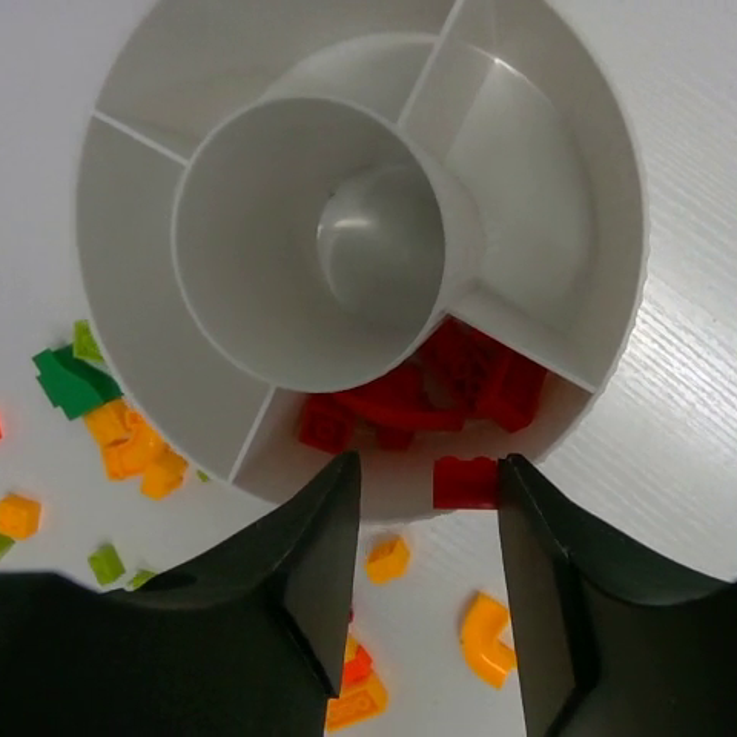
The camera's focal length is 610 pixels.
Query: If the photo were cut along a vertical line running between the central cup and the small orange brick located at <17, 513>, which piece would hold the small orange brick located at <17, 513>, the left or right one?
[A] right
[B] left
Result: B
Query: If only the gripper can be moved, which way, right or left, should it go in the camera image to line up with the small orange brick located at <17, 513>?
[A] left
[B] right
Result: A
Query: Trimming the image upward from its lower edge, which of the central cup or the small orange brick located at <17, 513> is the last to be trimmed off?
[A] the small orange brick
[B] the central cup
Result: B
Query: If the items were listed from top to bottom as they appear in the image, would the central cup come after the small orange brick located at <17, 513>?
[A] no
[B] yes
Result: A
